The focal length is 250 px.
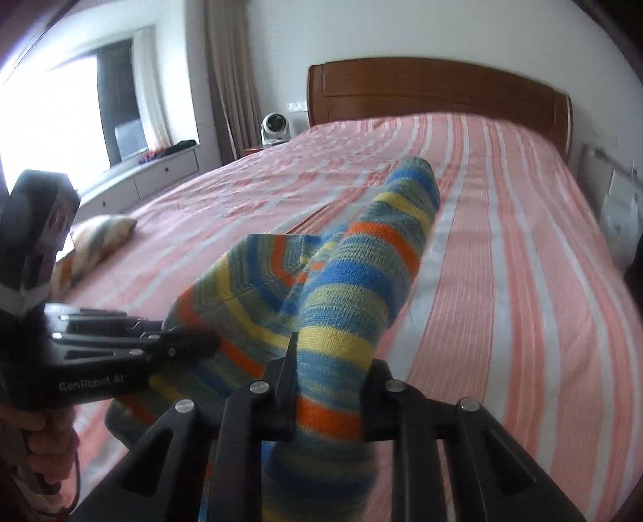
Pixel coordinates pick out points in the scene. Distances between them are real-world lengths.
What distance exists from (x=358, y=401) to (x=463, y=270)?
310mm

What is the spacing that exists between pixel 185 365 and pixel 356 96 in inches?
70.64

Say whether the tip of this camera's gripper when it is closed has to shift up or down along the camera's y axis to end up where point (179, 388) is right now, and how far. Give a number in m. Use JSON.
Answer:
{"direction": "down", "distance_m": 0.039}

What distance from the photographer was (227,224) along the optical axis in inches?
18.62

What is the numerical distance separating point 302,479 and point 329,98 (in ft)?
6.413

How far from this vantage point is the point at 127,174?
4.724 ft

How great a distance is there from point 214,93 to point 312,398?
2.550m

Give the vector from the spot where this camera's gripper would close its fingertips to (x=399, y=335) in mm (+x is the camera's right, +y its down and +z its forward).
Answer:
(77, 25, 116)

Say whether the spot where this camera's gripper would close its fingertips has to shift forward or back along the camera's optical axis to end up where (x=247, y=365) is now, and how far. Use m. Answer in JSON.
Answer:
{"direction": "forward", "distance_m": 0.024}

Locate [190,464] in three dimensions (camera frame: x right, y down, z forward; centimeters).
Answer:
(-3.6, 5.0, 4.4)

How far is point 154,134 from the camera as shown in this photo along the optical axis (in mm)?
1805

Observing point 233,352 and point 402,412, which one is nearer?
point 402,412

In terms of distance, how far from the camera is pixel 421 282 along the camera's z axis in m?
0.305

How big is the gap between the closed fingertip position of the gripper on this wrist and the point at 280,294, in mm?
76

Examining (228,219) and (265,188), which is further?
(265,188)

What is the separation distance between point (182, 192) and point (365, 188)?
24.20 inches

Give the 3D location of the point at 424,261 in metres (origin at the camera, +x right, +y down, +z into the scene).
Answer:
(0.145, -0.022, 0.339)

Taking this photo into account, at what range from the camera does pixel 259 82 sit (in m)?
1.759

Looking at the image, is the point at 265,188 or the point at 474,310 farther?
the point at 265,188

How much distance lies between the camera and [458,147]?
3.025ft

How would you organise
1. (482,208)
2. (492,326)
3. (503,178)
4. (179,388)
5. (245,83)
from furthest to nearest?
(245,83)
(503,178)
(482,208)
(492,326)
(179,388)

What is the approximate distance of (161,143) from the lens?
191.8cm

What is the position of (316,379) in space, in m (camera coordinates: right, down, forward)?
(-0.003, 0.033, 0.076)

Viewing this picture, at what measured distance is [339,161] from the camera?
819mm

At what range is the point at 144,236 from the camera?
0.493 m

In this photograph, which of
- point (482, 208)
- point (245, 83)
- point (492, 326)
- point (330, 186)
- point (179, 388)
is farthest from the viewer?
point (245, 83)

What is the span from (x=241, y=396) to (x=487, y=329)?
0.265 m
